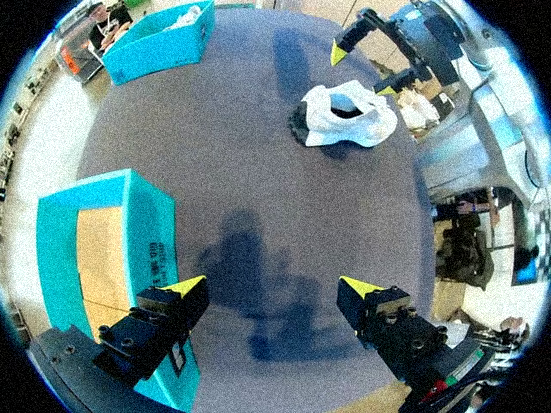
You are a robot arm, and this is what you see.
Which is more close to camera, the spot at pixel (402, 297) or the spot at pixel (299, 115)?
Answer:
spot at pixel (402, 297)
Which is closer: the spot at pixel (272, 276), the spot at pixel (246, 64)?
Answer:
spot at pixel (272, 276)
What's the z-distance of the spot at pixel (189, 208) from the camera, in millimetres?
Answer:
290
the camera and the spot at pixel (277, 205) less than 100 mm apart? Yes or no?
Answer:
no
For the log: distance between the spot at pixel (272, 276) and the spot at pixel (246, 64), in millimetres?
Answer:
518
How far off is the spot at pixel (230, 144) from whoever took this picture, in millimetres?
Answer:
323
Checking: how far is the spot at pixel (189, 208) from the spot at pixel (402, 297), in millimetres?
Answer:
309
